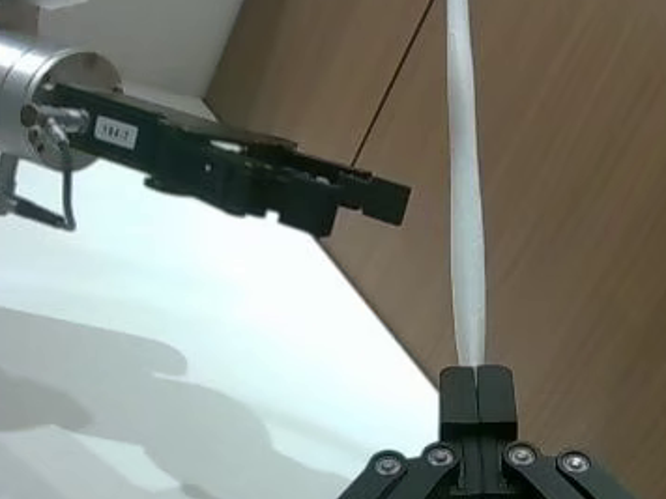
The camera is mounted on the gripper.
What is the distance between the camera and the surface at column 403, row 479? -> That's 0.142m.
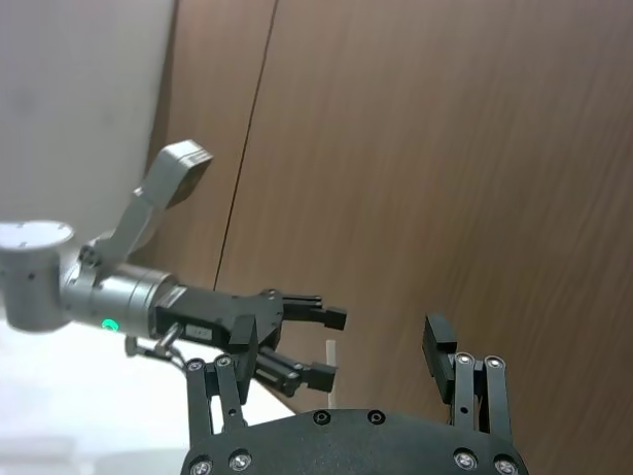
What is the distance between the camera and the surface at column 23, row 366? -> That's 0.561m.
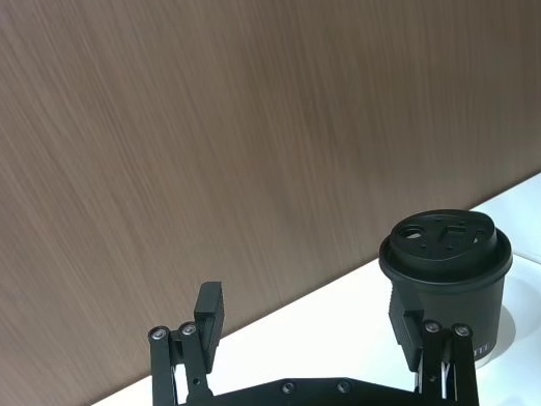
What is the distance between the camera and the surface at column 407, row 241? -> That's 0.285m.
